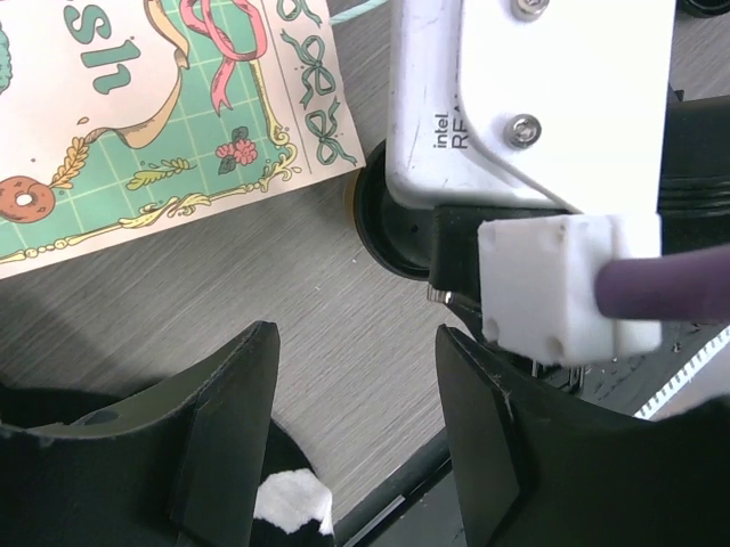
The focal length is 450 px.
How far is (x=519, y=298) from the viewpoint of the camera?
0.272 ft

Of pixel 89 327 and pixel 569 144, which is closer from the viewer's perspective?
pixel 569 144

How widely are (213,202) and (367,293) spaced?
16.8 cm

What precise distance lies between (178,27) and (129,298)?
0.607 feet

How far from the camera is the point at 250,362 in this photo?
111mm

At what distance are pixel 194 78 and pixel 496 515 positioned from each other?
7.81 inches

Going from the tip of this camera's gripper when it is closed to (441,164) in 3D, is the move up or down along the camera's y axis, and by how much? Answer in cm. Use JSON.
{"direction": "up", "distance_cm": 4.1}

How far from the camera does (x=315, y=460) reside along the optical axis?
0.37 meters

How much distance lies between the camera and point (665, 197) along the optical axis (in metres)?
0.12

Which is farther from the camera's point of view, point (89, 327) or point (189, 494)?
point (89, 327)

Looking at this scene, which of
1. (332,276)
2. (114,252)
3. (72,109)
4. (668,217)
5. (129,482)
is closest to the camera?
(129,482)

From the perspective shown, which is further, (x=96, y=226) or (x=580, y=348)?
(x=96, y=226)

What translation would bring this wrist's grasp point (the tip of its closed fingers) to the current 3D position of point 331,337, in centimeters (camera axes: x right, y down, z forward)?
(-2.4, 3.0, 20.1)

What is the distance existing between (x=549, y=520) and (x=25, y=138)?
0.715 feet

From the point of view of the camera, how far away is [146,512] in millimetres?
63

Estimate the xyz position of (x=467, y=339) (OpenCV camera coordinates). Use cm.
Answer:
(2.8, 1.8, 12.5)

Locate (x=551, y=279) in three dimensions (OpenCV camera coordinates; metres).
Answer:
(0.031, 0.001, 0.076)

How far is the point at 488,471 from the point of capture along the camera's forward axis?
0.09 meters

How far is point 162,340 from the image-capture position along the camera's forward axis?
1.030 feet

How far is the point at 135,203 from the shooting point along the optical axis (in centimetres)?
19.8

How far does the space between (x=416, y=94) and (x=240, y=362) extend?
0.07 meters

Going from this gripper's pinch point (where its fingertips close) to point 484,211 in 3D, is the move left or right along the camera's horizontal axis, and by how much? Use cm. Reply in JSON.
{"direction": "right", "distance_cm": 2.9}

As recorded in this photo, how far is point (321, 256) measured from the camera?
33.6cm

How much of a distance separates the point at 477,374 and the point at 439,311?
279mm

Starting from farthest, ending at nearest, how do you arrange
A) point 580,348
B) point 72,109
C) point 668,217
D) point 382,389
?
point 382,389 > point 72,109 > point 668,217 > point 580,348

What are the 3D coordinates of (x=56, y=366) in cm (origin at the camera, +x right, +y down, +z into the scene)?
(-20.7, 6.1, 29.7)

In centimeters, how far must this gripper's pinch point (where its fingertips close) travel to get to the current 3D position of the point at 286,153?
10.6
